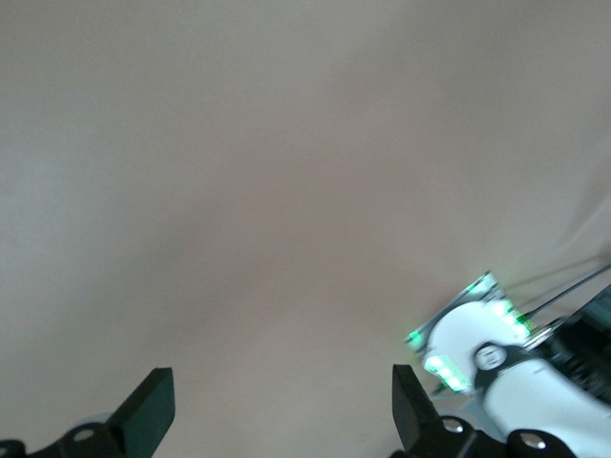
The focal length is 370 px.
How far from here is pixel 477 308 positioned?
666 millimetres

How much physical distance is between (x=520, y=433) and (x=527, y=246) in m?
0.647

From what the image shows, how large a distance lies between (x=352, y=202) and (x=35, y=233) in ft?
1.329

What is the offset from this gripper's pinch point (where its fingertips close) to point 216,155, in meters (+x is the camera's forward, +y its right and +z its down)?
(0.297, -0.105, -0.160)

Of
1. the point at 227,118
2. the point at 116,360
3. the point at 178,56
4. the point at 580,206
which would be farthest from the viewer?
the point at 580,206

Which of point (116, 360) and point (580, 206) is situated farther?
point (580, 206)

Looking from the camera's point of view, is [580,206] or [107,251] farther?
[580,206]

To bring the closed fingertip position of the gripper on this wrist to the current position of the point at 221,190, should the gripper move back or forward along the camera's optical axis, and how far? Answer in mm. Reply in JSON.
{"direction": "forward", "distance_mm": 316}

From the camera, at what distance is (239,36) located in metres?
0.419

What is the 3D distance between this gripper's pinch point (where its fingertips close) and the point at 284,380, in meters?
0.502

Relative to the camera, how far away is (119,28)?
0.388 m

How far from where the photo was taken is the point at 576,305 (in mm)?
747

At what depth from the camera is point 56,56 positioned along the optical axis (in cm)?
38.3

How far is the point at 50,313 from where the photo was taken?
0.481 m

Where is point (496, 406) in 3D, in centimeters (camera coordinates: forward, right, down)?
(53.3, 27.4, 25.3)

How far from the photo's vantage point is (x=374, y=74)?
47.3 centimetres

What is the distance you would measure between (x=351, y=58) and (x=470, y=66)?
172 mm

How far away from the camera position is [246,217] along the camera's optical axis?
0.502m

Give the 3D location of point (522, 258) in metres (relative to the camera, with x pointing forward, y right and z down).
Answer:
(0.662, 0.386, 0.045)

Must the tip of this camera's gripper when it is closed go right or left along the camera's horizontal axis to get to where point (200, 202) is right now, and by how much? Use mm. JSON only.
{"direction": "left", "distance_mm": 130}

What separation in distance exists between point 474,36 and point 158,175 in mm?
447

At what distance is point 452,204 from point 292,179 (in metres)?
0.261

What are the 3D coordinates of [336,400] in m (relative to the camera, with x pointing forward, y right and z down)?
(0.680, 0.052, 0.308)

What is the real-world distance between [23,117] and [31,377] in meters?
0.349

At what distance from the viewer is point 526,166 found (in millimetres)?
588

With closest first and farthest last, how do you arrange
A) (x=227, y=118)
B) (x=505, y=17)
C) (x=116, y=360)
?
(x=227, y=118) < (x=505, y=17) < (x=116, y=360)

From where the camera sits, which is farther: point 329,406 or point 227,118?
point 329,406
